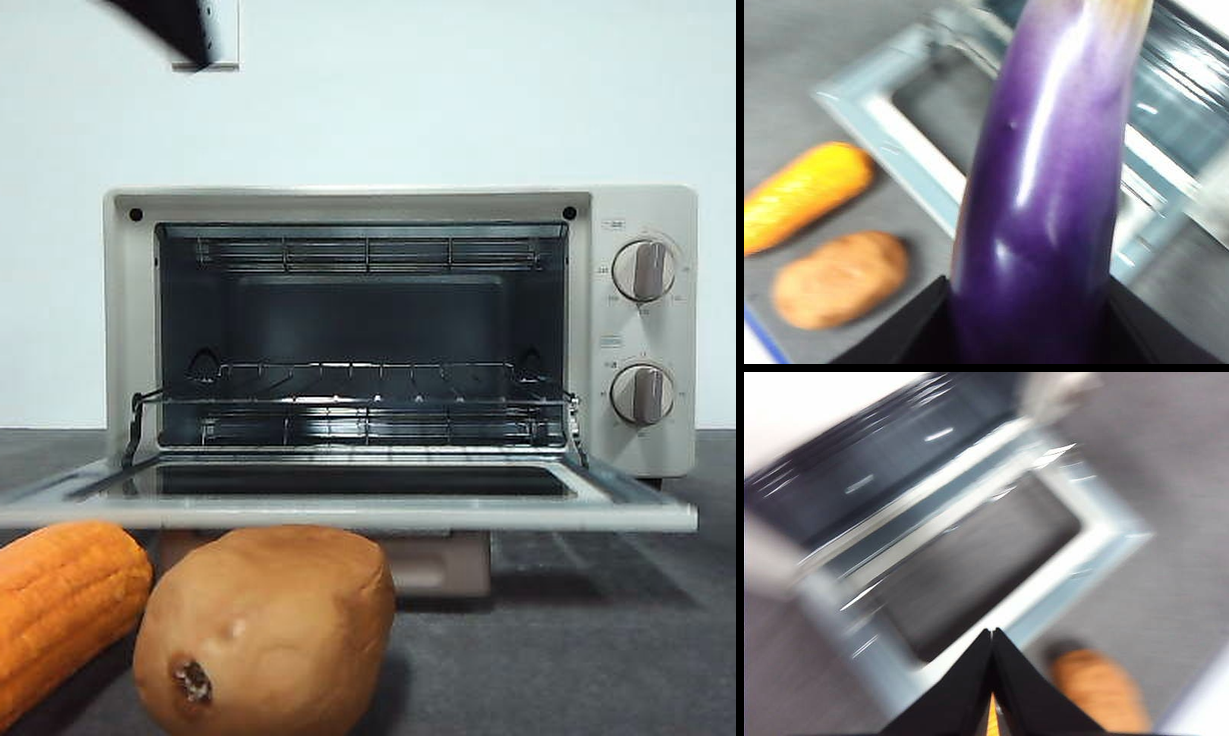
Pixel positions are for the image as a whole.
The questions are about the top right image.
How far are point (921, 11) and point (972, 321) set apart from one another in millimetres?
470

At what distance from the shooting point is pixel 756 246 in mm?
376

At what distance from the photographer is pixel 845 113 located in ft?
1.48

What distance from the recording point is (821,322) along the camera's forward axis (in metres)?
0.33

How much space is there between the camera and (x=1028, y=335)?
0.292 ft

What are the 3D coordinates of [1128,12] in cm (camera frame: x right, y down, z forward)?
(3.1, -3.7, 9.9)

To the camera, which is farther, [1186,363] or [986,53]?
[986,53]

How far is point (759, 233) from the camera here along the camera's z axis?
372 mm

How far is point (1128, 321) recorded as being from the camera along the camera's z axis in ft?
0.30

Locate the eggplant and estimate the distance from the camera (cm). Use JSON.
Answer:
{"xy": [1057, 139], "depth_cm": 9.2}

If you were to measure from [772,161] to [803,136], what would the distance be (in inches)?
1.34

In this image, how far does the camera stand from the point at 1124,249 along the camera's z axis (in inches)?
15.37

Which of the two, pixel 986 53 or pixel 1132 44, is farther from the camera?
pixel 986 53

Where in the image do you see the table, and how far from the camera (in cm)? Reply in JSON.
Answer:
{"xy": [778, 27], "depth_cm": 49.6}

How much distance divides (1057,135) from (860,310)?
11.36 inches

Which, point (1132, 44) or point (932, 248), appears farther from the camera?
point (932, 248)

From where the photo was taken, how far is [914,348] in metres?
0.09

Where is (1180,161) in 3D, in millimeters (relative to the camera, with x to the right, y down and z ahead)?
(152, -16, 351)

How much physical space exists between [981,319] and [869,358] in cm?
2.2
